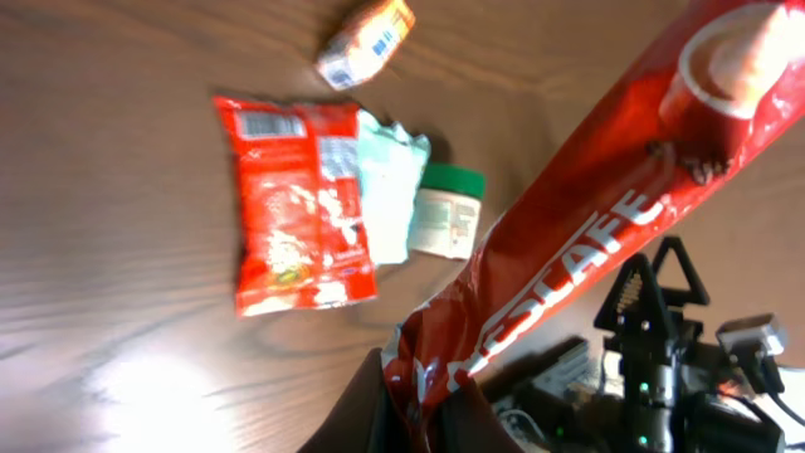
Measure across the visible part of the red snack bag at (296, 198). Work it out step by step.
True size ≈ 15.6 cm
Edge pixels: (287, 108), (307, 307)
Size in the image = √((307 - 287)² + (307 - 108)²) = 200 px
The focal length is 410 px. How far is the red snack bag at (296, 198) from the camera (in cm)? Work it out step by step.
Depth = focal length × true size / size in the image = 410 × 15.6 / 200 = 32.0 cm
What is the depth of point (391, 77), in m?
0.379
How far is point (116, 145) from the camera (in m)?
0.252
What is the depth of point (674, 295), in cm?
43.0
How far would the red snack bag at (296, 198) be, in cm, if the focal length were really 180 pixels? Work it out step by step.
Depth = focal length × true size / size in the image = 180 × 15.6 / 200 = 14.0 cm
